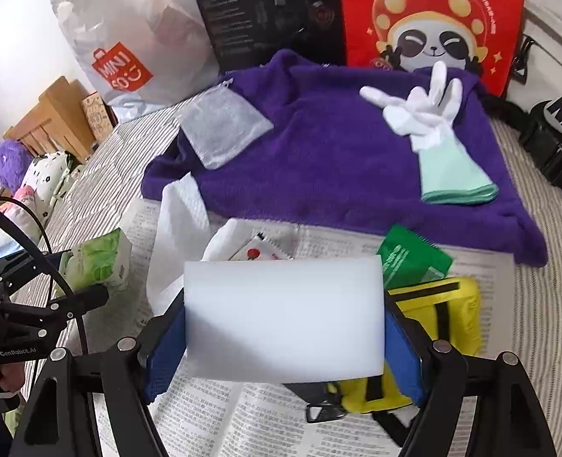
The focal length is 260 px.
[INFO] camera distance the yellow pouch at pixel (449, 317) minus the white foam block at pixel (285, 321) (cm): 3.5
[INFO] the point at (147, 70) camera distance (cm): 30.6
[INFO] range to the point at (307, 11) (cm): 25.1
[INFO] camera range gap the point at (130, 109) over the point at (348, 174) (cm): 16.4
